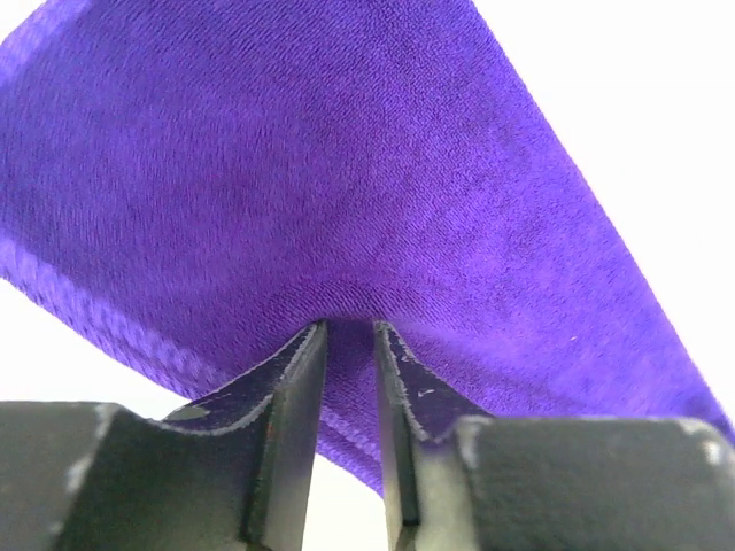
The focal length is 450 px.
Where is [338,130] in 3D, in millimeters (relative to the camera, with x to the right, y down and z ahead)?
(-8, -45, 136)

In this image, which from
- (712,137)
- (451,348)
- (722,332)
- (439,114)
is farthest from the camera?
(722,332)

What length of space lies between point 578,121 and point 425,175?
0.071 meters

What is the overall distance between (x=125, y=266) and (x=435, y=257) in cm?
9.5

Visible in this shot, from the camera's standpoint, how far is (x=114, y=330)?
0.125 meters

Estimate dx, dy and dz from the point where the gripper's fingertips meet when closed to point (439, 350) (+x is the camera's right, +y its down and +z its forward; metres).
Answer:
(0.033, 0.009, 0.017)

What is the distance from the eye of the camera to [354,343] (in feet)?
0.496

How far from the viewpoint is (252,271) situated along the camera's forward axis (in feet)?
0.450

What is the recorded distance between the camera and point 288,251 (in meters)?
0.139

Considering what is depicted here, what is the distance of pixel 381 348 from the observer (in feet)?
0.388

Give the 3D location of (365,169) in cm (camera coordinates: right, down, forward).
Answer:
(0.0, -3.4, 14.0)

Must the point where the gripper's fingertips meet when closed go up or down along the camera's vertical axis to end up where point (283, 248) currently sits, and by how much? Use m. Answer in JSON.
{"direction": "up", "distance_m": 0.027}

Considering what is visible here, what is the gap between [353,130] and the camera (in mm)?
137

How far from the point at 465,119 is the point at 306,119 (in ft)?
0.173

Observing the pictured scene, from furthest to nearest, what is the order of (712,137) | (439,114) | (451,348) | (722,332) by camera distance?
(722,332) > (712,137) > (451,348) > (439,114)

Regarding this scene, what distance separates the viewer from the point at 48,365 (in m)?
0.125

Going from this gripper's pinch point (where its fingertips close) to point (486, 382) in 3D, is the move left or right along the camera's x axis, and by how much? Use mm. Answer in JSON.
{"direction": "right", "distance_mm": 54}

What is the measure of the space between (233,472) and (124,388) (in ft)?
0.341

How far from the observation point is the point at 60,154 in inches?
4.48

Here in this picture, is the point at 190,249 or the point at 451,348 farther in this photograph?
the point at 451,348

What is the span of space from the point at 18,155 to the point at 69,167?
1.1 cm

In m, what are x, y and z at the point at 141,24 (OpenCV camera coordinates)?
(-0.057, -0.065, 0.114)

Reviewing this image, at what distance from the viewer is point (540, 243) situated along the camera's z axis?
0.169 metres

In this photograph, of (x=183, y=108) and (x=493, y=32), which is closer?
(x=183, y=108)

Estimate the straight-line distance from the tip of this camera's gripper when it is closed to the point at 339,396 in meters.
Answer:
0.024

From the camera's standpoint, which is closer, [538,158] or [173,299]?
[173,299]
